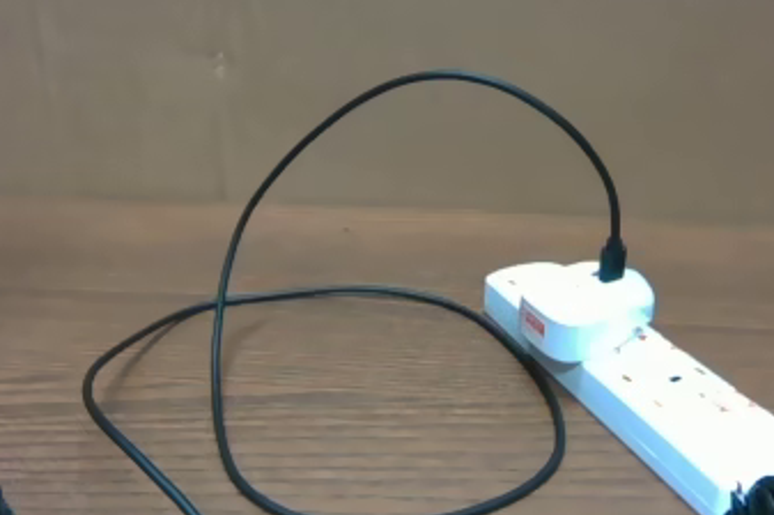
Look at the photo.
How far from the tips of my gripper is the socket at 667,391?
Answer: 31.5 centimeters
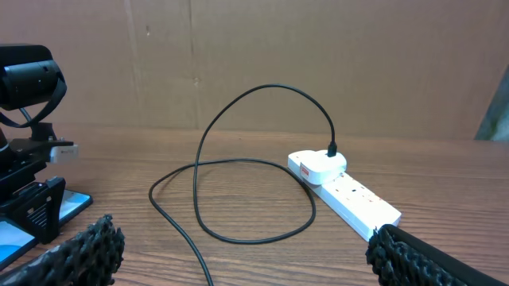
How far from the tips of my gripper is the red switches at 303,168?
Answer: 32.0 centimeters
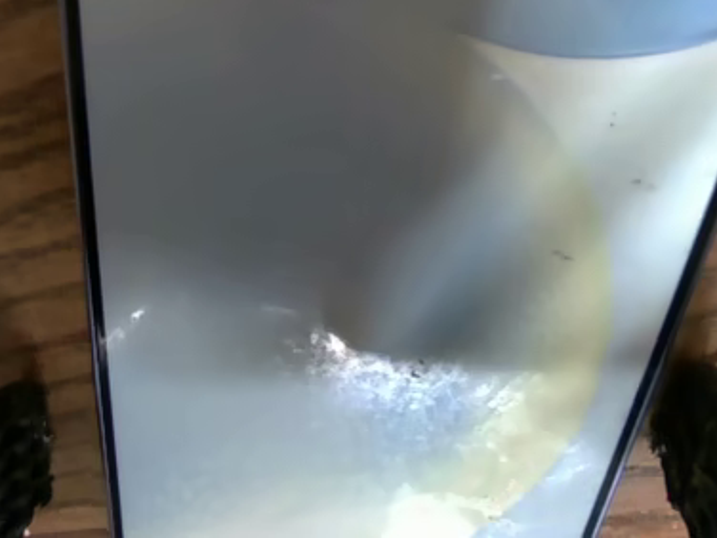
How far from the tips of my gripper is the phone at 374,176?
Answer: 4.3 centimeters
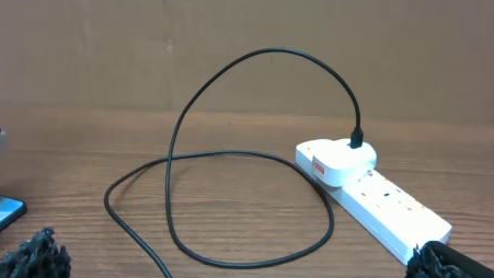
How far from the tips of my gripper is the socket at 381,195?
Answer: 32.2 centimeters
